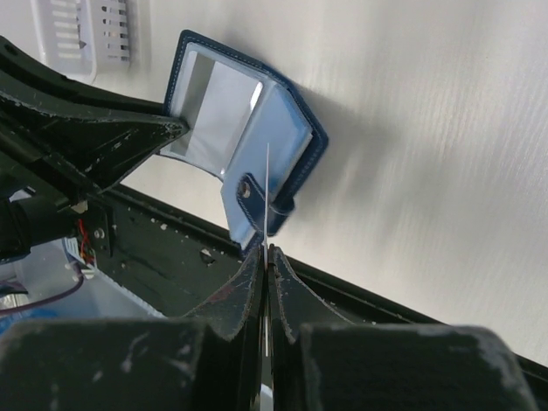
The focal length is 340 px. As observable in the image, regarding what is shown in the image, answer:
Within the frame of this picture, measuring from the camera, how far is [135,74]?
329mm

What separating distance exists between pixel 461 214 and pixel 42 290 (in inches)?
28.57

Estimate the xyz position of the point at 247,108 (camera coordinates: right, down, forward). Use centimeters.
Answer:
(-1.8, -6.8, 24.0)

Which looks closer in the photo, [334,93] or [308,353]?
[308,353]

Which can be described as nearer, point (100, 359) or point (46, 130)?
point (100, 359)

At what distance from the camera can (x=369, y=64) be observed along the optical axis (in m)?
0.200

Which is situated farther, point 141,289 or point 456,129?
point 141,289

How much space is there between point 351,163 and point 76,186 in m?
0.191

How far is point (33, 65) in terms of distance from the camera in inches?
8.45

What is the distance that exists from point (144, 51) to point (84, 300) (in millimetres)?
403

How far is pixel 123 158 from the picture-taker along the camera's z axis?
25.2 centimetres

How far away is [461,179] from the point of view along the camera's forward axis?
0.609 ft

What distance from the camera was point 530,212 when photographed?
6.71 inches

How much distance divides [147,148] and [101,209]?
19.9 centimetres

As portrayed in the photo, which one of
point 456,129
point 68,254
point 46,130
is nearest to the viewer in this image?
point 456,129

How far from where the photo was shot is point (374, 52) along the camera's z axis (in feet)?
0.643

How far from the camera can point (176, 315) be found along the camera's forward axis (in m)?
0.375

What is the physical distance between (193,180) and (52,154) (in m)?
0.122

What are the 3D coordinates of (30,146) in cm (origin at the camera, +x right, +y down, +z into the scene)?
(-14.7, -3.6, 20.5)

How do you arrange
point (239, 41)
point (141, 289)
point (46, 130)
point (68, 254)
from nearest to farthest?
point (46, 130), point (239, 41), point (141, 289), point (68, 254)

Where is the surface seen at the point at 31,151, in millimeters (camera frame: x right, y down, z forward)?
(-149, -33, 208)

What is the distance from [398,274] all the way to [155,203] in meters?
0.258

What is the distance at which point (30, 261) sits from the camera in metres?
0.644
